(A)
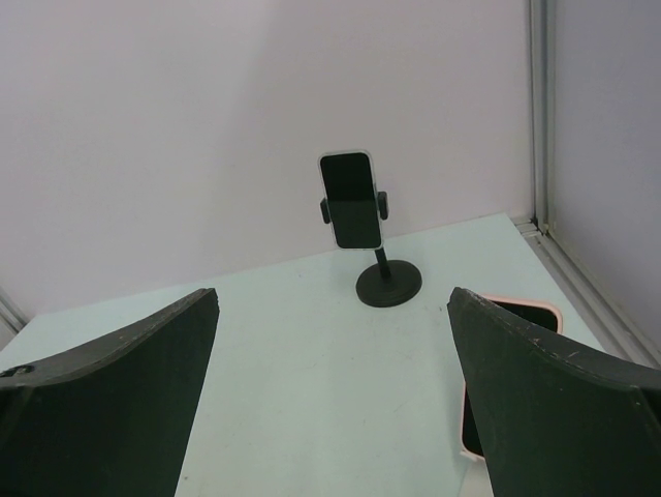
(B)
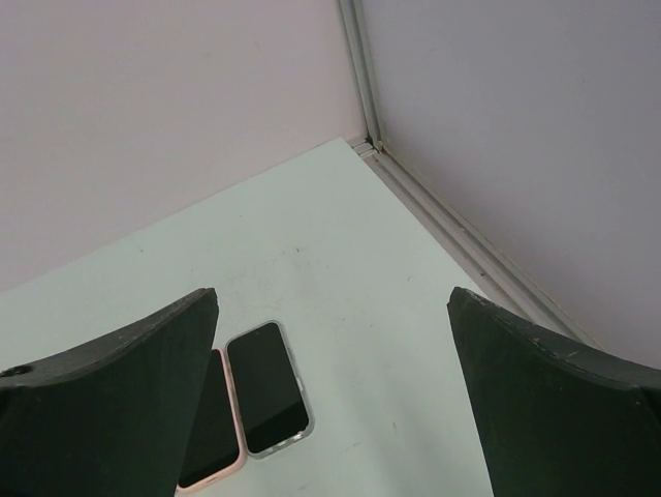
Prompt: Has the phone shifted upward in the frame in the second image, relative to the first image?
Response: No

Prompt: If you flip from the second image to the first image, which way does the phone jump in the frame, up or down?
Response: Up

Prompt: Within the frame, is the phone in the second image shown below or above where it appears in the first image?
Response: Below

